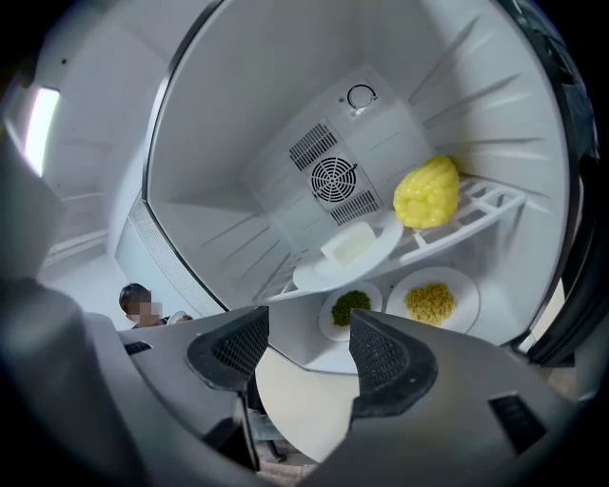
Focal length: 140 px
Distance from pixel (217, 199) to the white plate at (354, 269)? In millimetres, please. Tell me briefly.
Somewhere around 266 millimetres.
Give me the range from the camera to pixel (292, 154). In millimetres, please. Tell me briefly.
Close to 247 millimetres.
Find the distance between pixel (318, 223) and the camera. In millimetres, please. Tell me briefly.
Close to 302 millimetres.
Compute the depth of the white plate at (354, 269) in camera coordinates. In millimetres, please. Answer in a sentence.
I'd say 138 millimetres.
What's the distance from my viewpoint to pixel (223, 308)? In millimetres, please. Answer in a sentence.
I'd estimate 205 millimetres.
